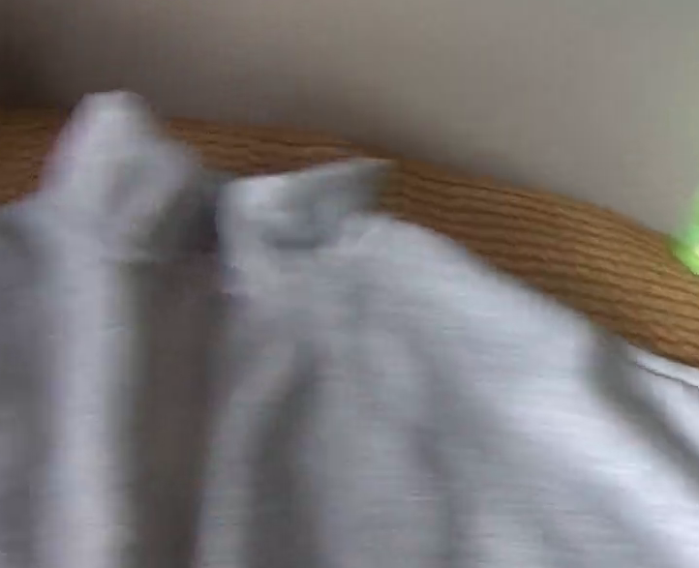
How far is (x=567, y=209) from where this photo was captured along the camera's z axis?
19.92 inches

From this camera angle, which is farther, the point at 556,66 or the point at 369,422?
the point at 556,66

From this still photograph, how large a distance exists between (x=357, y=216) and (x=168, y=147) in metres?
0.104

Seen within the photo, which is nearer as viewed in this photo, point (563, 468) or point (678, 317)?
point (563, 468)

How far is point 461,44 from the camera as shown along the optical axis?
0.453 m

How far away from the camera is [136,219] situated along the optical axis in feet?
1.086

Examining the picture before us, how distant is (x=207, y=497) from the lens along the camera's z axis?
0.907 feet

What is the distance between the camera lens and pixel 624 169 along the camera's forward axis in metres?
0.506

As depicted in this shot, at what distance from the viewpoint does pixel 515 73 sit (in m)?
0.463

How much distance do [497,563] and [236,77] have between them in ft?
1.147

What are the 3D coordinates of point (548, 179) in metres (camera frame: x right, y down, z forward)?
(0.143, -0.080, 0.513)

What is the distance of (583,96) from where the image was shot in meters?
0.469

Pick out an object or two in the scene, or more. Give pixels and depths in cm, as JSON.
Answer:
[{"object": "grey sweatshirt", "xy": [265, 387], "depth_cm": 31.2}, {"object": "wood-grain desk", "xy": [594, 252], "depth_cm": 48.2}]

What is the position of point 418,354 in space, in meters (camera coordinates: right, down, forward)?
(0.033, 0.033, 0.334)

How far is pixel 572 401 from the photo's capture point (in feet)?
1.084

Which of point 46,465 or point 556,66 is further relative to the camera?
point 556,66

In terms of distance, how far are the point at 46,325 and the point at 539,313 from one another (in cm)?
24.2

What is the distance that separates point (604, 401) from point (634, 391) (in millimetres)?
26
